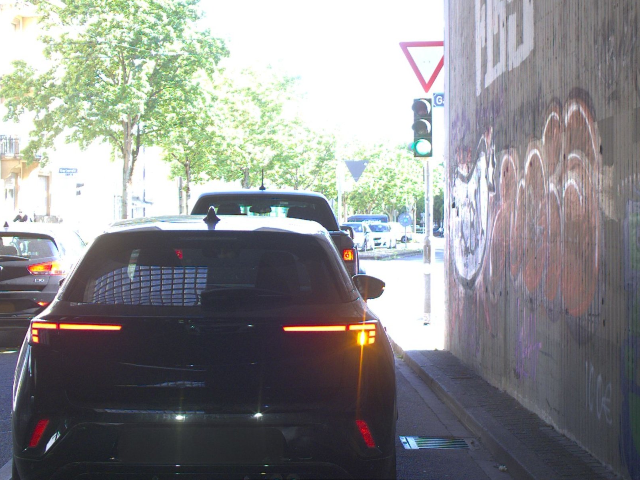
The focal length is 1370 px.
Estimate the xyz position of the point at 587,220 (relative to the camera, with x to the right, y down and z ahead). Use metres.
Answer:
(1.68, -0.12, 8.63)

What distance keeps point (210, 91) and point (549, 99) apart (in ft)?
151

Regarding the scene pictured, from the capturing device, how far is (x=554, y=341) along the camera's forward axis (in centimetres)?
970

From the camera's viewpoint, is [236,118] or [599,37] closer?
[599,37]

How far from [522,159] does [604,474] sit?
3.72 metres

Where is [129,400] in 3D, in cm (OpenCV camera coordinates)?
(-81, 67, 581)

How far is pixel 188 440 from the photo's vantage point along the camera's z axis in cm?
573

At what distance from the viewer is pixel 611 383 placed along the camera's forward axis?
7.98m

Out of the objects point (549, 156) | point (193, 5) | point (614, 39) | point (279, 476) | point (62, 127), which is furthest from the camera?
point (62, 127)

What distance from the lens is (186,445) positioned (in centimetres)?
575

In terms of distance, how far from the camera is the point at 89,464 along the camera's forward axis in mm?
5914

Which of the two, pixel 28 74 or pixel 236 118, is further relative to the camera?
pixel 236 118

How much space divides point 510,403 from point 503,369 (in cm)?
114

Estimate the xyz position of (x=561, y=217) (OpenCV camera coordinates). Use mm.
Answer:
(1664, -153, 9435)

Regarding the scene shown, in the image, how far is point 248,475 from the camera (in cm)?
577

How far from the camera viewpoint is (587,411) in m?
8.60

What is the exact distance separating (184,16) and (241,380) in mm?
55026

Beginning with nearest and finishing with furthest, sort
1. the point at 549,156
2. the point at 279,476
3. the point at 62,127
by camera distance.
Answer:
1. the point at 279,476
2. the point at 549,156
3. the point at 62,127

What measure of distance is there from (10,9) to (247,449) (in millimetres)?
57700

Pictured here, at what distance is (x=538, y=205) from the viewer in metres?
10.3

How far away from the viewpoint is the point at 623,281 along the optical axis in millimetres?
7686

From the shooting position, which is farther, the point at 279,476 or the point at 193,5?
the point at 193,5

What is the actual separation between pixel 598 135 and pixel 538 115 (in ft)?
6.77
